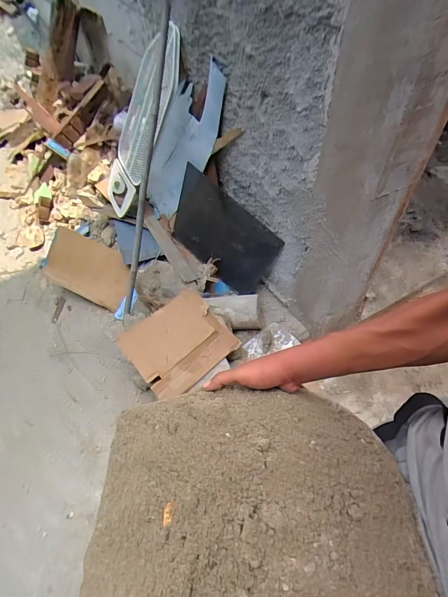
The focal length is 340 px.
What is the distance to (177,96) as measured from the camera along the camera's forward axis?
1258 millimetres

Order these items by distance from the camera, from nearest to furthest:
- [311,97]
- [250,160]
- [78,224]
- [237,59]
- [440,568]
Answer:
1. [440,568]
2. [311,97]
3. [237,59]
4. [250,160]
5. [78,224]

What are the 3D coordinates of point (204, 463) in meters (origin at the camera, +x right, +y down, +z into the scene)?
(-0.023, 0.196, 0.405)

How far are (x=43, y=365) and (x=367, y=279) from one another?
1.372m

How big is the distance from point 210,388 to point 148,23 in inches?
56.11

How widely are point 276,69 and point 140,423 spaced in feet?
2.890

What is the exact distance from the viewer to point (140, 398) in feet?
4.491

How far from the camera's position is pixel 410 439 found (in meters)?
0.455

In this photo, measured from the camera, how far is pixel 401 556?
390mm

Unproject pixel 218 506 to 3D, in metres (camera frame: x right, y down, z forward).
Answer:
(-0.006, 0.224, 0.369)

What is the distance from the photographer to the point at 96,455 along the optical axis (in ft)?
4.201

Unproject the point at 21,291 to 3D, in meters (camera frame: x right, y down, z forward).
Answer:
(-1.027, -0.038, 1.735)

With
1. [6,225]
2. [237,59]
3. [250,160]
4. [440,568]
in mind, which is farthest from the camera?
[6,225]

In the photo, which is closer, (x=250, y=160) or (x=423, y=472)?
(x=423, y=472)

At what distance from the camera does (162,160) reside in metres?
1.451

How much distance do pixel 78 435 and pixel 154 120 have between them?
3.887 feet

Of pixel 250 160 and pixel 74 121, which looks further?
pixel 74 121

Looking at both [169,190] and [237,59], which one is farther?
[169,190]

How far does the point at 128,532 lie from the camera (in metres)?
0.402

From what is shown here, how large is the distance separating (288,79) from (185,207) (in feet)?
2.547

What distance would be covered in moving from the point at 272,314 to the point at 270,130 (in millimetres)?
728

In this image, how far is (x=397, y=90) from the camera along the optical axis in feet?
2.113

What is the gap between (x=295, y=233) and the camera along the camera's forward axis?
1.157 metres
